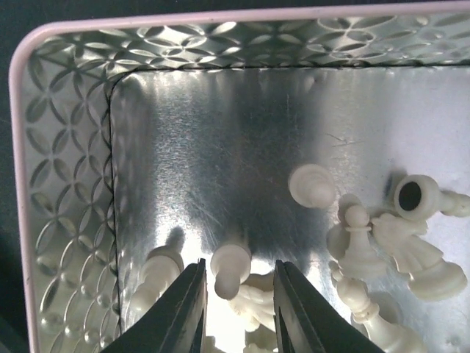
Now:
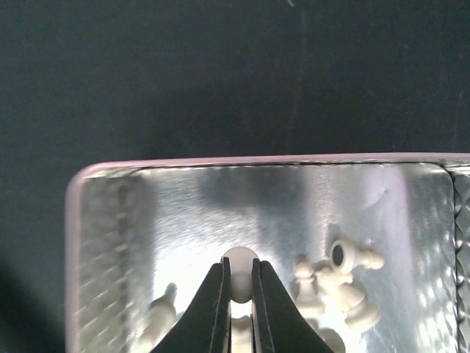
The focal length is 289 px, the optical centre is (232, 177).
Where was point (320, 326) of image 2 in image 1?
[371, 289]
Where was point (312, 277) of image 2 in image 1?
[368, 226]
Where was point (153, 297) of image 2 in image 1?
[153, 244]
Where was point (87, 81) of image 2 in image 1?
out of view
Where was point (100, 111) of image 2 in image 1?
out of view
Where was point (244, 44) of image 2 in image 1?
out of view
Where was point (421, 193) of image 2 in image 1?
out of view
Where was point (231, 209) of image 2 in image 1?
[260, 130]
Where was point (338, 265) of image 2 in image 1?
[408, 209]
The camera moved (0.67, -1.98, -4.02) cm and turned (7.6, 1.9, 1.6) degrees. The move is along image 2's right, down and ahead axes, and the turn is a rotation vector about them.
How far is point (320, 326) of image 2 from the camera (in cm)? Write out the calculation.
Match in image 1: (371, 289)
Lens distortion: small
With the camera's turn undone = (371, 289) rotated by (-7.6, -1.9, -1.6) degrees = (371, 329)
Shift in x = 371 − 320 = 51 px
Pixels from centre = 371 − 232 = 139 px
Depth = (focal length × move right − pixels from centre × move ahead) ÷ shift = (289 × 0.67 − 139 × (-4.02)) ÷ 51 = (193.63 − (-558.78)) ÷ 51 = 752.41 ÷ 51 = 14.8 cm
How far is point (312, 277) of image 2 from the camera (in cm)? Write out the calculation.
Match in image 1: (368, 226)
Lens distortion: small
With the camera's turn undone = (368, 226) rotated by (-7.6, -1.9, -1.6) degrees = (362, 262)
Shift in x = 362 − 312 = 50 px
Pixels from centre = 362 − 232 = 130 px
Depth = (focal length × move right − pixels from centre × move ahead) ÷ shift = (289 × 0.67 − 130 × (-4.02)) ÷ 50 = (193.63 − (-522.6)) ÷ 50 = 716.23 ÷ 50 = 14.3 cm
